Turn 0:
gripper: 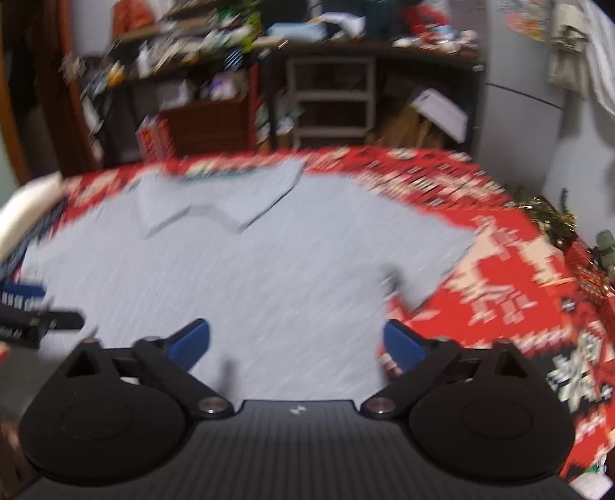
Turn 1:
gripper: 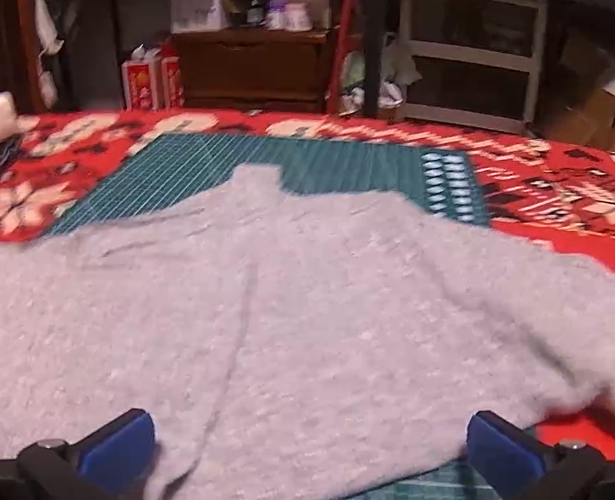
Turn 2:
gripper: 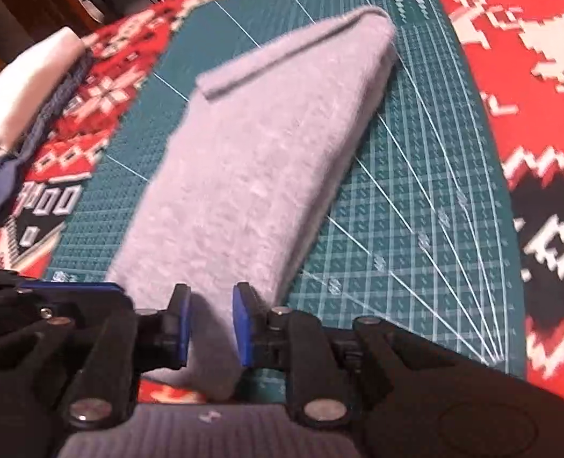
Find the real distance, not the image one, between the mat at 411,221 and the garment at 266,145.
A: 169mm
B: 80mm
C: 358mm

B

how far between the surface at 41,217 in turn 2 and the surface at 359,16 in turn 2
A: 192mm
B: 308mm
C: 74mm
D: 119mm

B

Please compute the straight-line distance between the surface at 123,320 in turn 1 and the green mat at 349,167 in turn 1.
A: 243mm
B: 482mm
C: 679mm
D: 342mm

A

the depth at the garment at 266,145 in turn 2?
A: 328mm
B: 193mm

B

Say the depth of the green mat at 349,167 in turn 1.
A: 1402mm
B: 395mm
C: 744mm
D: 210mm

B

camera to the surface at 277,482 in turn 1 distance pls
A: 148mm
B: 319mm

A

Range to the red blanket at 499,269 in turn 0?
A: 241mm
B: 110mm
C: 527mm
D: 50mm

A

